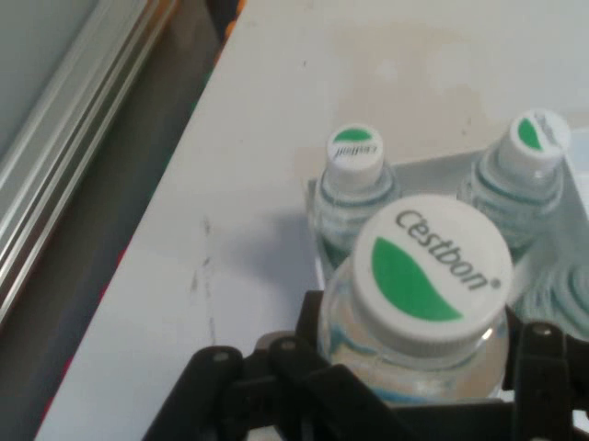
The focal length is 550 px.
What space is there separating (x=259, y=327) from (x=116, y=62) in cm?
35.0

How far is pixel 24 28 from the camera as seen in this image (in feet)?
1.923

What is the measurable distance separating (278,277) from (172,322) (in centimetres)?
9.7

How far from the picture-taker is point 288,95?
55.4 centimetres

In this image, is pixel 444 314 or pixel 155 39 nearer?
pixel 444 314

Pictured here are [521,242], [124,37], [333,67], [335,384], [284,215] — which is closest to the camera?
[335,384]

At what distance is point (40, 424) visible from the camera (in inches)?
18.47

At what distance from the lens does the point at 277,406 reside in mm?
125

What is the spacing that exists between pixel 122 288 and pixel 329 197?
0.239m

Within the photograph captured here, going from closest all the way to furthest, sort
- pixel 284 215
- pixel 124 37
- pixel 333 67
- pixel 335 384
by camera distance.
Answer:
1. pixel 335 384
2. pixel 284 215
3. pixel 333 67
4. pixel 124 37

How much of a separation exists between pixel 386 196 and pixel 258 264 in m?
0.181

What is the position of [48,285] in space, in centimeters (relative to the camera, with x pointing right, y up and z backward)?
(-22.9, -6.1, -52.0)

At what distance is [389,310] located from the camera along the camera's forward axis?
11.9 cm

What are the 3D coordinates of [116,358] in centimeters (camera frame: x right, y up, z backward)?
(-14.9, -11.6, -46.8)

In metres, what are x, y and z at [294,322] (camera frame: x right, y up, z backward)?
(-0.001, -0.085, -0.463)

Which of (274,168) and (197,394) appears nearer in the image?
(197,394)

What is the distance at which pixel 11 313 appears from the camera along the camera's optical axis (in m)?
0.515

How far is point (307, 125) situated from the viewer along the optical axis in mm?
537

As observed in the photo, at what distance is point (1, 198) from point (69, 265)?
101 millimetres

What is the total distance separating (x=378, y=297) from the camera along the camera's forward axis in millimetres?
121

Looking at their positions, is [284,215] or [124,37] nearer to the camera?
[284,215]

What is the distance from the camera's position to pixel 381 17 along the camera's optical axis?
1.903 feet
